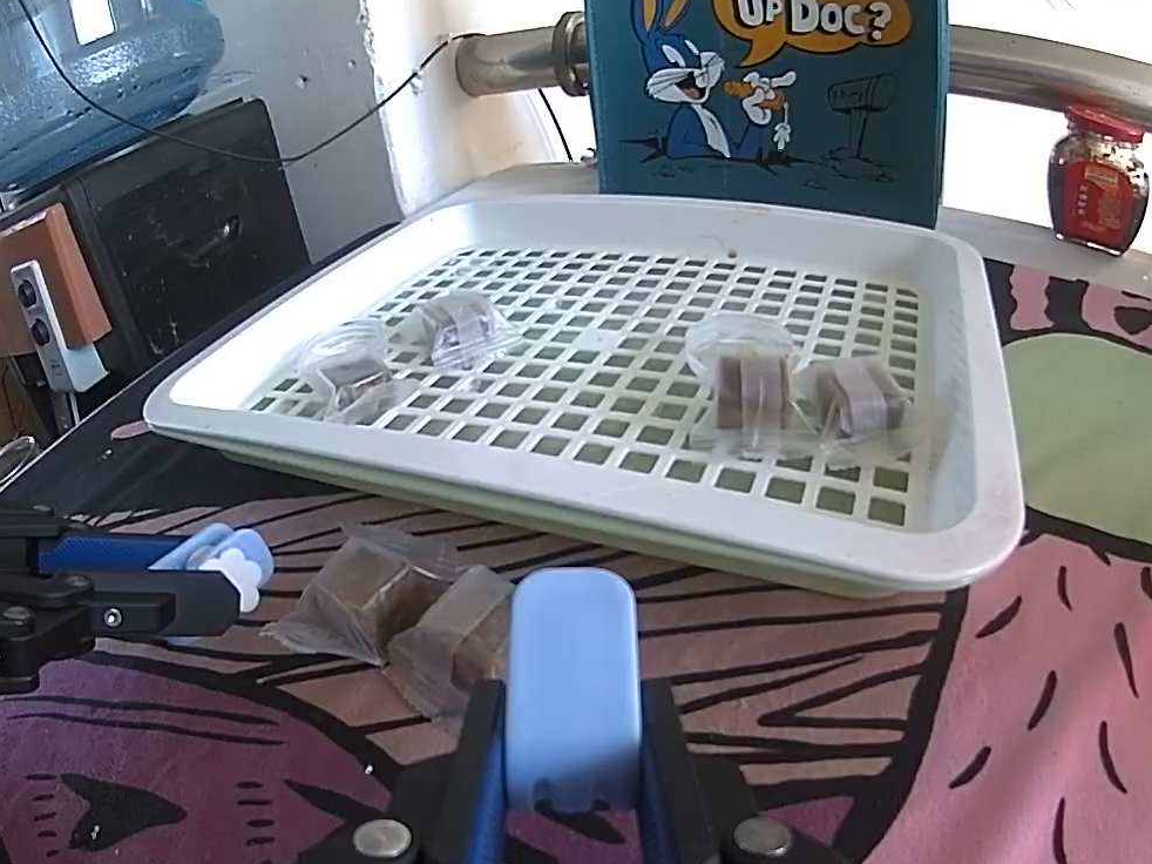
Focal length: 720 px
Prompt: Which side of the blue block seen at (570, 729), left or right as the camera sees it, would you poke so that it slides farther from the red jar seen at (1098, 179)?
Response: right

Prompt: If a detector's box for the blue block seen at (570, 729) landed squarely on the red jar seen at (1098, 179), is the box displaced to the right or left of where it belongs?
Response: right

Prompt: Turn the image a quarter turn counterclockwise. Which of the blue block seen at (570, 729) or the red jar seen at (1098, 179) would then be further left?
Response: the red jar

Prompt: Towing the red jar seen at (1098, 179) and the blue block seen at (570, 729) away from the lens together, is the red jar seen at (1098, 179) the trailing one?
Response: no

